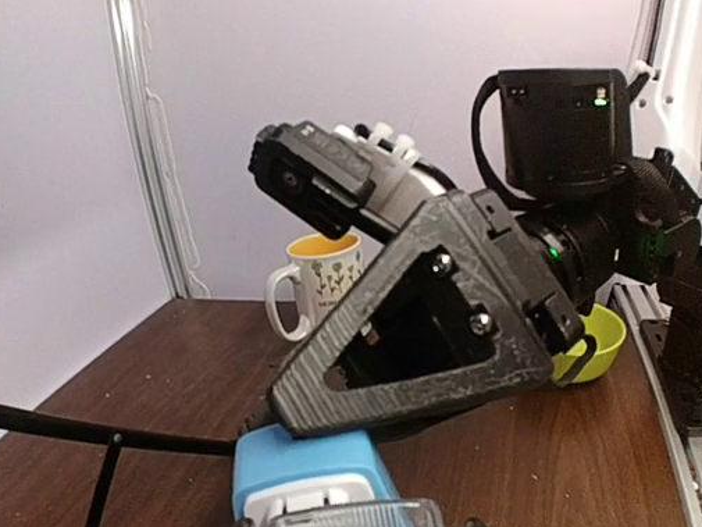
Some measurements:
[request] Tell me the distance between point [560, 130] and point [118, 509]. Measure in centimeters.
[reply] ~42.5 cm
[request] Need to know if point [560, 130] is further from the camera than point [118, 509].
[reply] no
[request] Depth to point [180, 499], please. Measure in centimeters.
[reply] ~34.4 cm
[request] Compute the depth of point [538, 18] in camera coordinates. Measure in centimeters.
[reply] ~50.4 cm
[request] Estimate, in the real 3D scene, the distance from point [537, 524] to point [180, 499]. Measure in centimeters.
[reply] ~28.7 cm
